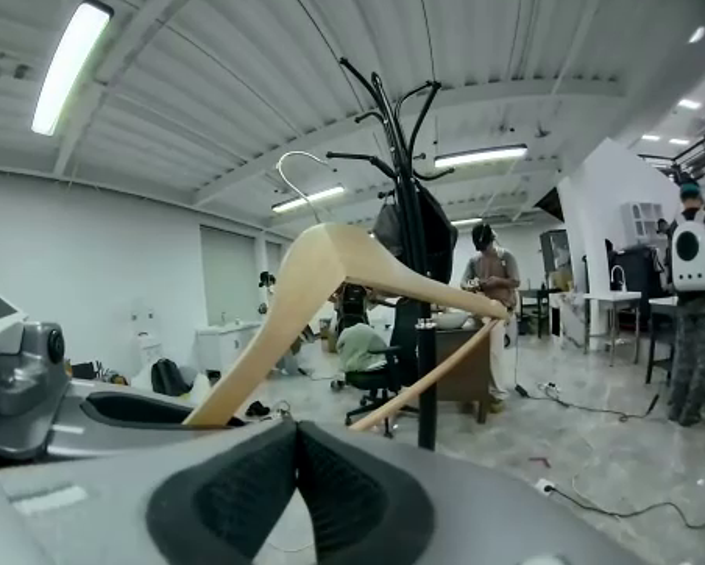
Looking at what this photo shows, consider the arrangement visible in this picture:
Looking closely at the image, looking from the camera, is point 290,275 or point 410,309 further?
point 410,309

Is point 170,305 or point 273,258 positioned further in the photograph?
point 273,258

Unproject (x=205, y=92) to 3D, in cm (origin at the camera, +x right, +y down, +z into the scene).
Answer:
(-116.8, -171.2, 150.9)

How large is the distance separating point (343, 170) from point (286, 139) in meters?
1.15

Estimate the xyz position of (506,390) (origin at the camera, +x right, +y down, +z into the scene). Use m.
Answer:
(1.442, 0.935, 1.923)

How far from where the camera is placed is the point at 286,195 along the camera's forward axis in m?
3.88

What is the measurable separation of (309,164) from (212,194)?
145.5 cm

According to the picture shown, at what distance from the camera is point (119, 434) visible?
5.6 cm

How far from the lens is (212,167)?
8.650ft

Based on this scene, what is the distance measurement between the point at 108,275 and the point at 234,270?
2.29 meters

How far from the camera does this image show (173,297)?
271.9cm

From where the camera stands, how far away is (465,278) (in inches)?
93.20

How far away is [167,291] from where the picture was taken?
2636mm

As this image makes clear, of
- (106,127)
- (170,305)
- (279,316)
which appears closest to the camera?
(279,316)

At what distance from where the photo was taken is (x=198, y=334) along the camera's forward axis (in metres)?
2.99

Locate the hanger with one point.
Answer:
(320, 273)

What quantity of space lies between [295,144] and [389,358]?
2491 mm

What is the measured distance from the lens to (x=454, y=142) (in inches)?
119.12
